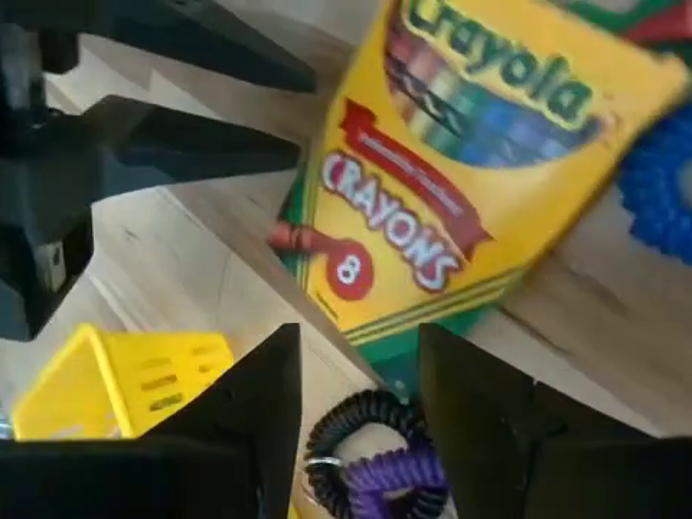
The estimated depth of the purple coil seen at x=398, y=469 from the camera is 5.1 in.
In this image, the depth of the black coil seen at x=356, y=418 is roughly 5.9 in.
Seen from the camera, the spot at pixel x=214, y=240 lies at a depth of 7.8 in.
The distance between the lens and the spot at pixel x=586, y=211 is 4.4 in.
The spot at pixel x=599, y=290 sits 4.4 in from the camera.
The distance of the purple coil seen at x=398, y=469 from the spot at pixel x=599, y=290 is about 2.8 in.
